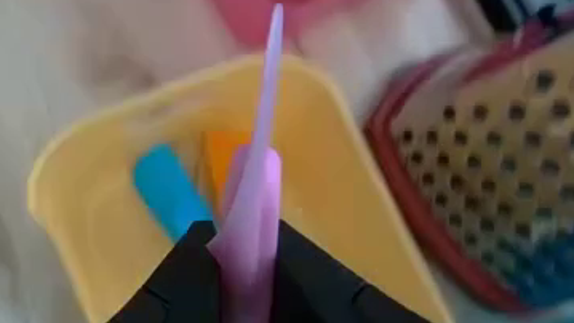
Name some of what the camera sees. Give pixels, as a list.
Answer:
- slim pink utensil (256, 147)

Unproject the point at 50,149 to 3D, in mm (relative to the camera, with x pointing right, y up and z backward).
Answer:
(-102, 5, -211)

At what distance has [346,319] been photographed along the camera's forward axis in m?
0.068

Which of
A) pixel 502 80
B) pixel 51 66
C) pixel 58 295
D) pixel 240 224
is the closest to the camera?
pixel 240 224

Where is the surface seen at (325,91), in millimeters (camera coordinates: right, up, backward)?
(17, 33, -253)

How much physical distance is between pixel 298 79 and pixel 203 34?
0.092 m

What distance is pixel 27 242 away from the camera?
0.853 ft

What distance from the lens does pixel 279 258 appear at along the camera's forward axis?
88 mm

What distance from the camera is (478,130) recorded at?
256 millimetres

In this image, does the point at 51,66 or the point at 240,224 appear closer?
the point at 240,224

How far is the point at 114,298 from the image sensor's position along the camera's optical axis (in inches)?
10.50

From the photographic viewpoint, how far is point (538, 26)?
239 millimetres

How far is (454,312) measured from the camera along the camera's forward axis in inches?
12.73

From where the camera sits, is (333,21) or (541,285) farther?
(333,21)

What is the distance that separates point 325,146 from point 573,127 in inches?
4.02

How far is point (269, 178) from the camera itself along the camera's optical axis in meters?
0.089

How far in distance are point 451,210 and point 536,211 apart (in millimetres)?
47

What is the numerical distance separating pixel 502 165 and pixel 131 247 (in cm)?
18.7
